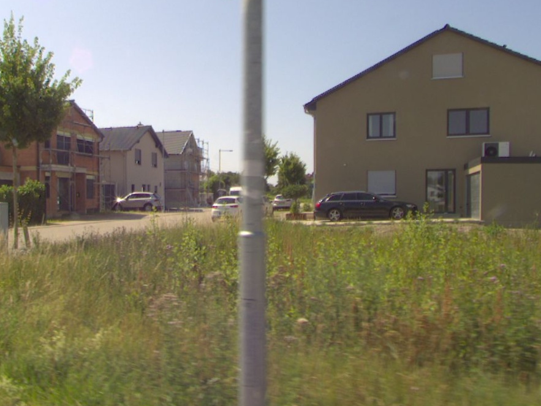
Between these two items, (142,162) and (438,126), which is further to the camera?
(142,162)

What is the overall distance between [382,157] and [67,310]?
1078 inches

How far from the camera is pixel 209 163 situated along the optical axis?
258ft

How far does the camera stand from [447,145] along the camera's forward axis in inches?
1266

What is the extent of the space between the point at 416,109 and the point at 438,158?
2648mm

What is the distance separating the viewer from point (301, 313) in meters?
7.46

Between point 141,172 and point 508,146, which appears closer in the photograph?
point 508,146

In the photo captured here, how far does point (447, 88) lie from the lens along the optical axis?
32128mm

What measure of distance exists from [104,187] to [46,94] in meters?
31.7

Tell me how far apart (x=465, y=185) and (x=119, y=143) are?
3097 centimetres

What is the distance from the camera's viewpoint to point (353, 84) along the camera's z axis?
32904 mm

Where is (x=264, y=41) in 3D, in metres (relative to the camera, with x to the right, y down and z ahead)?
(-0.03, -0.74, 2.90)

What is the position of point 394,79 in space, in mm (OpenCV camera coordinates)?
(6220, -6091, 32589)

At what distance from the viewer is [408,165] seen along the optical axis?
107 ft

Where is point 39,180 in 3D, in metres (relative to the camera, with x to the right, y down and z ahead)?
(-14.79, -1.42, 36.77)

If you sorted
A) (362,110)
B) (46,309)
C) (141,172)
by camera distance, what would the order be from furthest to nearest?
(141,172), (362,110), (46,309)

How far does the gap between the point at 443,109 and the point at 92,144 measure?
23769mm

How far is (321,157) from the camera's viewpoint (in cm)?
3322

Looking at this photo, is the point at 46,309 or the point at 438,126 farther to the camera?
the point at 438,126

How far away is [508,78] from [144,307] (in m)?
28.3

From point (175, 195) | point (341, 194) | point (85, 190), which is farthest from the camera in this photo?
point (175, 195)

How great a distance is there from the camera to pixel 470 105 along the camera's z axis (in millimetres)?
31994

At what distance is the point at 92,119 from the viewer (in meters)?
42.5
